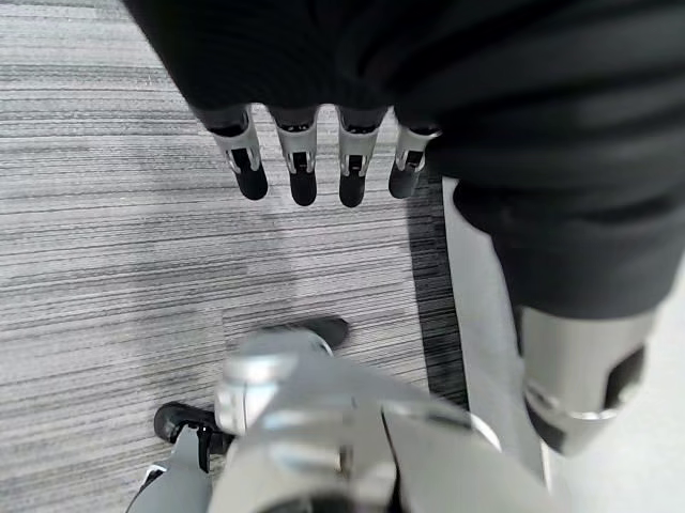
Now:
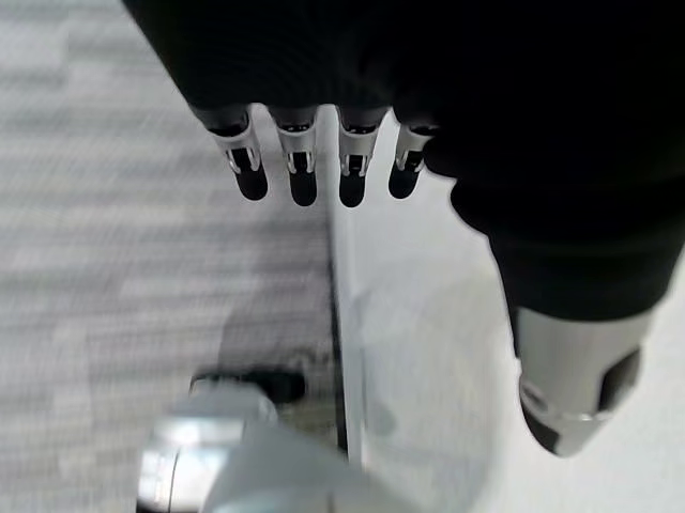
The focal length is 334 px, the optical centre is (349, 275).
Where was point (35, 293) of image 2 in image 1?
[191, 272]
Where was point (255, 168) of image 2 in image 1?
on the gripper
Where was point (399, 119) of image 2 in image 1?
on the gripper
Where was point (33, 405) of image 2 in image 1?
[194, 375]
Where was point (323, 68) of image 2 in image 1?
on the gripper
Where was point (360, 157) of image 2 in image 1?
on the gripper
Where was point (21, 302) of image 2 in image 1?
[179, 281]
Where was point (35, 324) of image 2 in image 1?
[192, 300]
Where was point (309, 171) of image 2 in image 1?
on the gripper
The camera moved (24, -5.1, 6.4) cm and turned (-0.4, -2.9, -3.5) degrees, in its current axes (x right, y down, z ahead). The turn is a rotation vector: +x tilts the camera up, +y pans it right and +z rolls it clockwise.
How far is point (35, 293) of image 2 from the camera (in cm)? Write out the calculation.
In image 1: (191, 272)
Lens distortion: small
With the camera's turn undone = (191, 272) rotated by (0.4, 2.9, 3.5) degrees = (212, 261)
Parallax in x = 212 - 35 = 177 px
Pixels from centre = 212 - 349 = -137 px
Depth = (focal length × move right - pixels from centre × move ahead) / parallax = (334 × 24 - (-137) × 6.4) / 177 = (8016 - (-876.8)) / 177 = 8892.8 / 177 = 50.2 cm
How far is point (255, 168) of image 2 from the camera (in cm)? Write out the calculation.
In image 1: it moves with the camera, so can't triangulate
Depth by eye ≈ 15.8 cm
